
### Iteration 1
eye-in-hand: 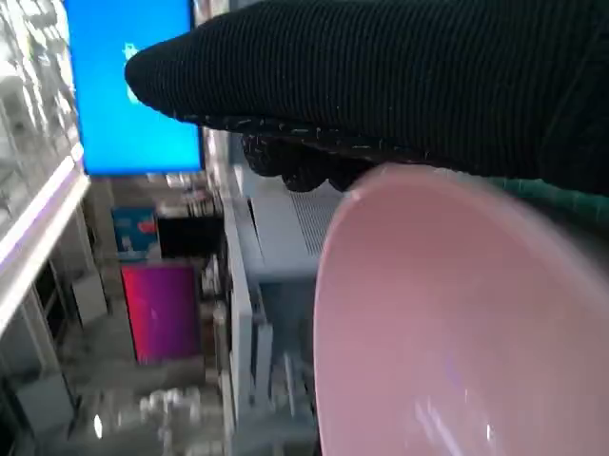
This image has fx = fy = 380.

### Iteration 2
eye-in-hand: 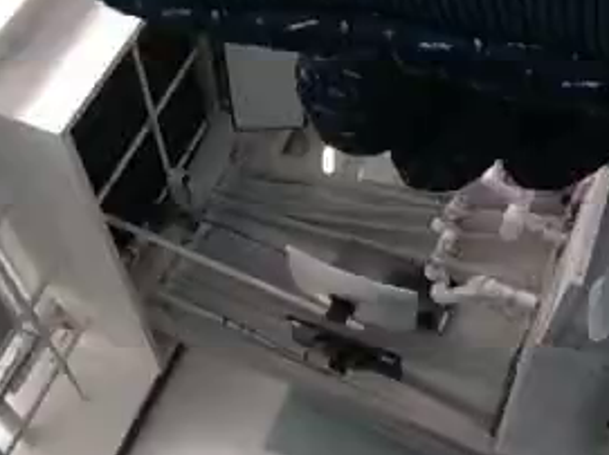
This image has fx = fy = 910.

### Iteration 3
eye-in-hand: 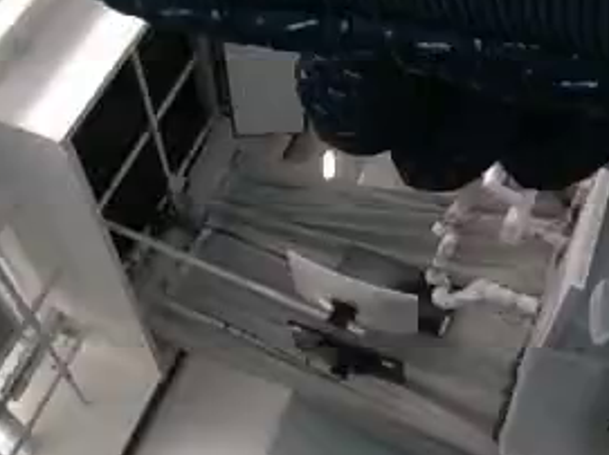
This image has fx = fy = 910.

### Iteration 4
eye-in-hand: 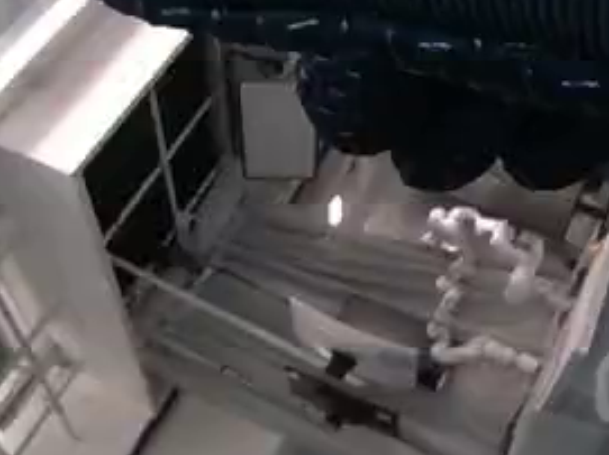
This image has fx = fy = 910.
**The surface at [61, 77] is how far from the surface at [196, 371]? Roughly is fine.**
1876 mm

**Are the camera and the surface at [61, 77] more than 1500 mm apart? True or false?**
true

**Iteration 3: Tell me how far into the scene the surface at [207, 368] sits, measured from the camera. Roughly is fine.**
4760 mm

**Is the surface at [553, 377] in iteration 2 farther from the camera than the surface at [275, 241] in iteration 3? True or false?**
false

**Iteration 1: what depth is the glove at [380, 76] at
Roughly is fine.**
52 mm

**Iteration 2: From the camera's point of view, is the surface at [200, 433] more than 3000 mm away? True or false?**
true

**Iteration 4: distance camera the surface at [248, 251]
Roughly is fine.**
5152 mm

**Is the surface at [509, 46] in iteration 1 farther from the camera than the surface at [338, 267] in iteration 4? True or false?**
false

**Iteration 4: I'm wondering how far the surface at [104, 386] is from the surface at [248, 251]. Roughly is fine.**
1064 mm

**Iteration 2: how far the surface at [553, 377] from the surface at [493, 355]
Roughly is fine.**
1349 mm

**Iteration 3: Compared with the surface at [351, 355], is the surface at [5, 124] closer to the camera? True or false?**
true

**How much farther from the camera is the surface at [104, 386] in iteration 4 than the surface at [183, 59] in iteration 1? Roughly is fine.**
4600 mm

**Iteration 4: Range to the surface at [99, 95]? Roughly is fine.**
3271 mm

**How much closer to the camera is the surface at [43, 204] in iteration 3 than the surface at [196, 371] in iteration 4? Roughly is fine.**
1134 mm

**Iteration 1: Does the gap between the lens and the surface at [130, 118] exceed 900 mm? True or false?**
false

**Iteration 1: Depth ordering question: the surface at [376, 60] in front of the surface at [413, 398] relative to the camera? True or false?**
true

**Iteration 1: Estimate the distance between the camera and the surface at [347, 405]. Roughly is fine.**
173 mm

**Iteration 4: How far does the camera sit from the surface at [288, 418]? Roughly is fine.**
4512 mm

